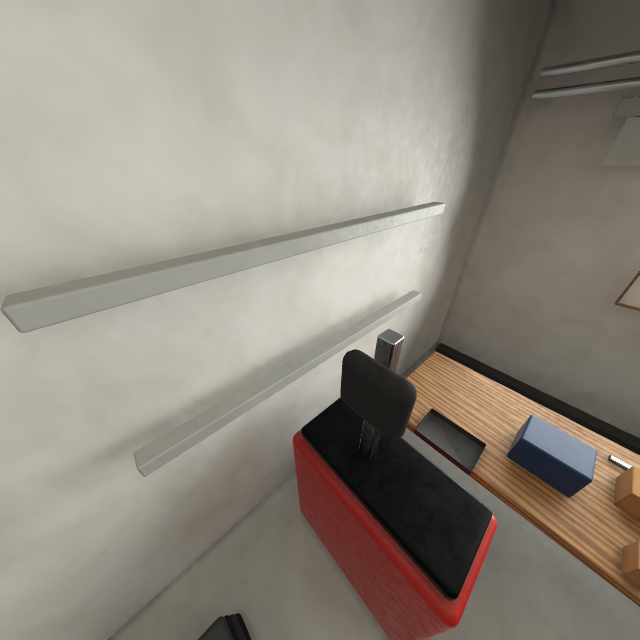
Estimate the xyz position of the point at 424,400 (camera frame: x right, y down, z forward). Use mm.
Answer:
(993, 765, 2315)

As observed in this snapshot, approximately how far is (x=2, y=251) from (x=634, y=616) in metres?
4.120

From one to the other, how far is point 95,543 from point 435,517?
1783mm

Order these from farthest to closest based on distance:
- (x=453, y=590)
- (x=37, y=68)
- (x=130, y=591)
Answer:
1. (x=130, y=591)
2. (x=453, y=590)
3. (x=37, y=68)

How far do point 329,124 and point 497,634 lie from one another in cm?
343.7

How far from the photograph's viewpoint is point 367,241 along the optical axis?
5.941 ft

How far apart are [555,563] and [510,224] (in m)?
3.365

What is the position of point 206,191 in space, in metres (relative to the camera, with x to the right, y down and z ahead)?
(-0.454, -0.514, 0.974)

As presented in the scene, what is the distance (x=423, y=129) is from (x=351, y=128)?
75.4 centimetres

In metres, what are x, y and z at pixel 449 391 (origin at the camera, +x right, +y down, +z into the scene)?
(1.277, 0.705, 2.403)

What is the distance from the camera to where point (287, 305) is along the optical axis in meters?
1.532

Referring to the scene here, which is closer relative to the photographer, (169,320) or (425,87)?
(169,320)

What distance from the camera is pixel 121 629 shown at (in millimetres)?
1729

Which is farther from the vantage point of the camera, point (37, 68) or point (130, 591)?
point (130, 591)

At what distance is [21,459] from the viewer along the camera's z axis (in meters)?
0.929

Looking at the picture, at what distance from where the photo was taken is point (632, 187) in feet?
7.401

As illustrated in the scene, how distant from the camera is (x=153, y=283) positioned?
0.789 metres

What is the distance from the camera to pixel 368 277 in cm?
202.0

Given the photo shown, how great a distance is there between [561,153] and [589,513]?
3182mm

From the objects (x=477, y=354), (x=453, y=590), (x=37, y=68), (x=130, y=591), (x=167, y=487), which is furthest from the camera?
(x=477, y=354)

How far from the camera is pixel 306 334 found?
178.0 cm

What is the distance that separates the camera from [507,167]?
9.298 feet

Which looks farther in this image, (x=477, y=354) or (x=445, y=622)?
(x=477, y=354)
